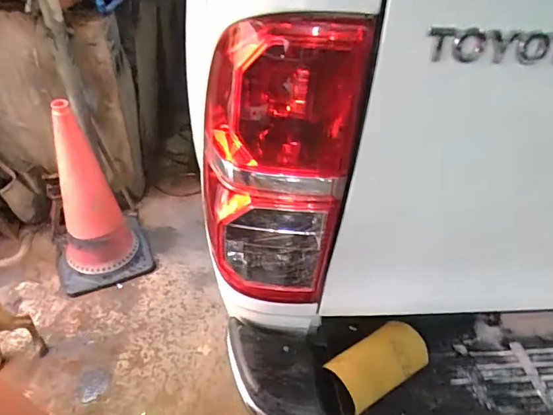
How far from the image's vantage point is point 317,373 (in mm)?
570

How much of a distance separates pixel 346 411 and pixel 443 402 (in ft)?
0.461

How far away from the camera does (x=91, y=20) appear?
1.519 metres

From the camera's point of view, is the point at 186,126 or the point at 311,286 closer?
the point at 311,286

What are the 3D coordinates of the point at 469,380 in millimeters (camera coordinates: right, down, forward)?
(281, 251, 596)

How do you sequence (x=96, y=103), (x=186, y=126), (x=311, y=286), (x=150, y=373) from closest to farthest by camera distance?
(x=311, y=286) → (x=150, y=373) → (x=96, y=103) → (x=186, y=126)

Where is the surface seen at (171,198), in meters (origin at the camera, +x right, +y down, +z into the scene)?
(-0.548, -0.047, 2.146)

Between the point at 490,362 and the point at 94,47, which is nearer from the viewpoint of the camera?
the point at 490,362

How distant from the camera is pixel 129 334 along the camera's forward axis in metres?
1.543

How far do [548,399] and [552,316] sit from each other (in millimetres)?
167

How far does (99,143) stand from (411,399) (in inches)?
66.87

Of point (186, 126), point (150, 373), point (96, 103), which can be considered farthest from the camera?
point (186, 126)

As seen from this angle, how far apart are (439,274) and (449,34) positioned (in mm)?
374

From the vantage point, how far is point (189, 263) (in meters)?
1.817

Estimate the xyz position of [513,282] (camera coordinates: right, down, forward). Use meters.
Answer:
(0.340, 0.108, 0.588)

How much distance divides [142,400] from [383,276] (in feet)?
3.660

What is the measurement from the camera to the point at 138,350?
4.931ft

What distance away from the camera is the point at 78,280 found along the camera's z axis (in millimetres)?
1745

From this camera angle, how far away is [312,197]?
0.440 metres

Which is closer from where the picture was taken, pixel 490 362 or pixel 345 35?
pixel 345 35

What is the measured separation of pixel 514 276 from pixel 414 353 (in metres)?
0.182

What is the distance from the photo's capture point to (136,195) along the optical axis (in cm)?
209.8

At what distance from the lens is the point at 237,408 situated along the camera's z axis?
133.4 cm
